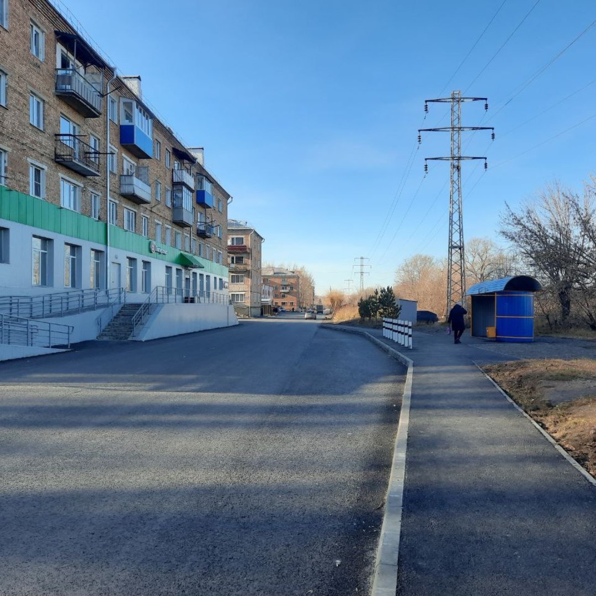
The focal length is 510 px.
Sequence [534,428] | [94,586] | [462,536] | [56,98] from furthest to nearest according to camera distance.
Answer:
1. [56,98]
2. [534,428]
3. [462,536]
4. [94,586]

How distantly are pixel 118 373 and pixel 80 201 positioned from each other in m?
16.1

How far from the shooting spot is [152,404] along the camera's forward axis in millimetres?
8344

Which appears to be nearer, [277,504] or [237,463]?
[277,504]

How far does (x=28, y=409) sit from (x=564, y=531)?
24.4 ft

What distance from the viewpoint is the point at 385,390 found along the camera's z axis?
9984 millimetres

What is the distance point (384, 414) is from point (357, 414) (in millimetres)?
430

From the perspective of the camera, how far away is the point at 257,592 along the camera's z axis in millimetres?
2920

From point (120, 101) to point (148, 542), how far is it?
30455mm

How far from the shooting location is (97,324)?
23.2 m

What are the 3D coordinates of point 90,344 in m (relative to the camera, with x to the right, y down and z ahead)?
(-8.30, 1.87, 20.44)

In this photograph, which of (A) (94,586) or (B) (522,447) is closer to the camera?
(A) (94,586)

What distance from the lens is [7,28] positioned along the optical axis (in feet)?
63.5

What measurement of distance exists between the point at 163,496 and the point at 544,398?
6397mm

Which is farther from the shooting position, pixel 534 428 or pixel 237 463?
pixel 534 428

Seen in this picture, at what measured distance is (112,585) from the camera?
298 cm

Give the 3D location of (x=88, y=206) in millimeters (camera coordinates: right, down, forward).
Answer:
(-10615, -4629, 25859)

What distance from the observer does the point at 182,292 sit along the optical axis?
39.9 metres

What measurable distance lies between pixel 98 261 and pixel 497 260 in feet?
162

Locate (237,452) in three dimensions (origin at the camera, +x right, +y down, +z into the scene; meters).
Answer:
(-0.68, 1.74, 5.73)

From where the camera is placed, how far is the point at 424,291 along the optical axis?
7500 cm

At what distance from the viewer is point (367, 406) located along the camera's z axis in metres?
8.43

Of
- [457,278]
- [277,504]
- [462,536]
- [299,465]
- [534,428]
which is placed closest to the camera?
[462,536]
